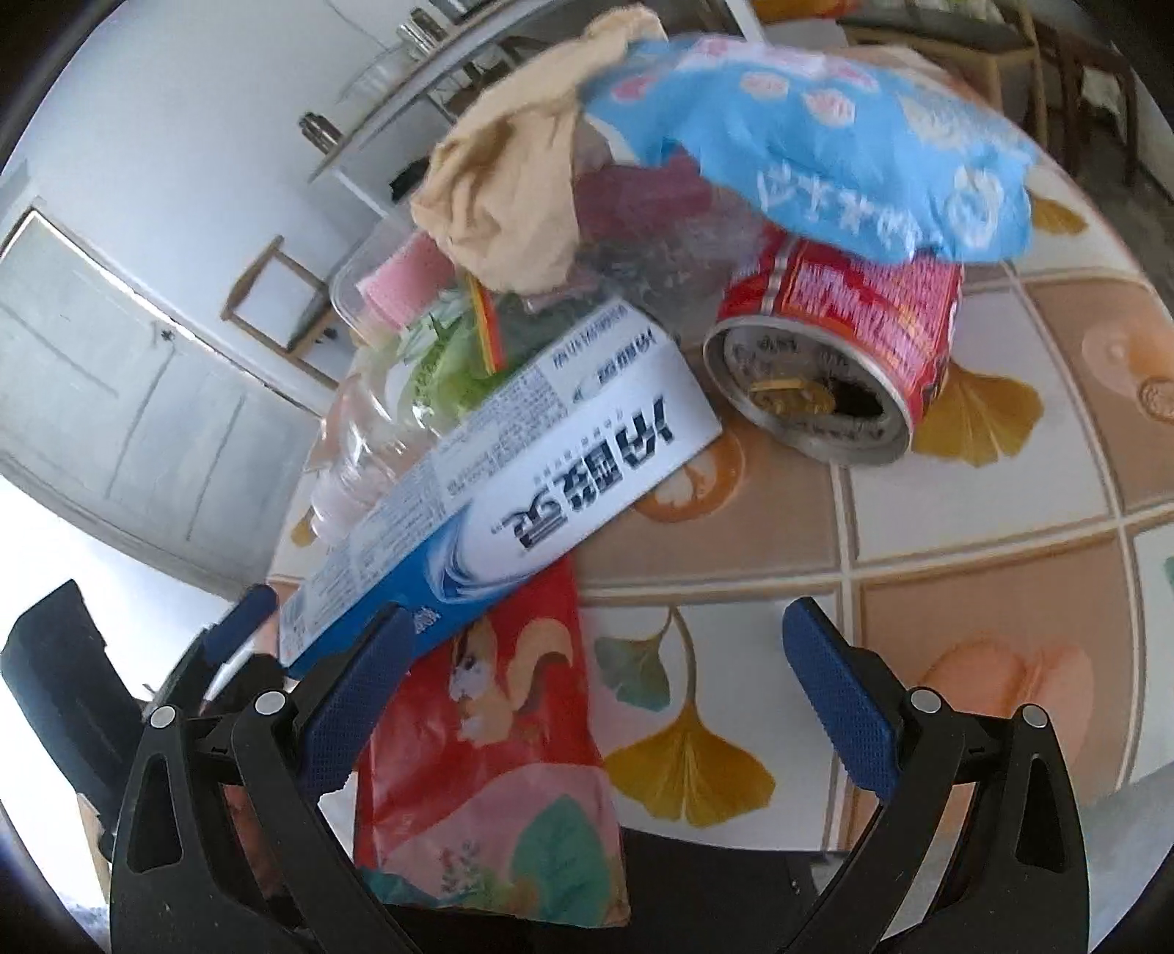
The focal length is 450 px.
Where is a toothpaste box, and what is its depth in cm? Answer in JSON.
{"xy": [609, 409], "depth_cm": 12.6}
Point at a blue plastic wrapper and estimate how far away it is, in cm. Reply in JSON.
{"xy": [866, 160], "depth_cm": 6.2}
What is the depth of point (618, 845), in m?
0.089
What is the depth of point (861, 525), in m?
0.113
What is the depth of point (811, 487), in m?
0.126
